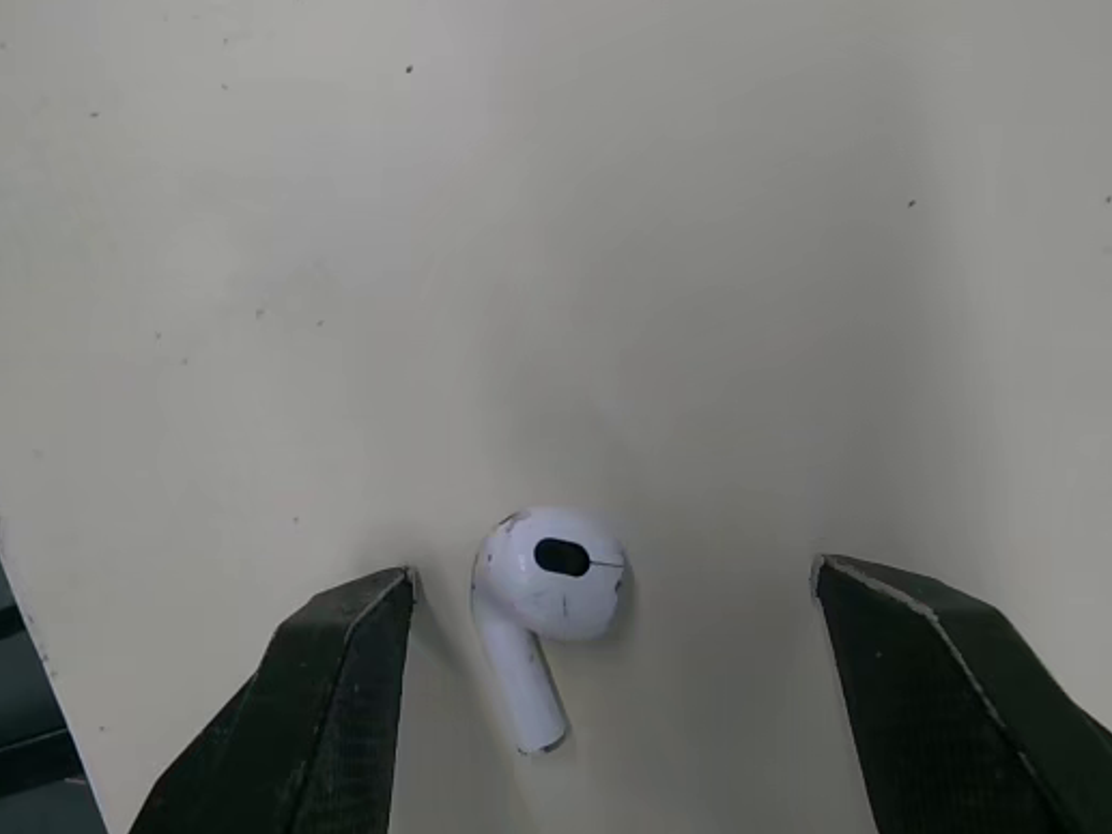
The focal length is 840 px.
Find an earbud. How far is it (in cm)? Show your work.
Location: (551, 568)
Edge pixels: (506, 703), (571, 510)
Span in pixels = √((571 - 506)² + (703 - 510)²) = 204 px
True span ≈ 2.6 cm
Depth = focal length · true span / span in pixels = 840 · 2.6 / 204 = 10.7 cm
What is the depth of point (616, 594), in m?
0.10
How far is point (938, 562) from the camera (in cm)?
10.8
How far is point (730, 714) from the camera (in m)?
0.11
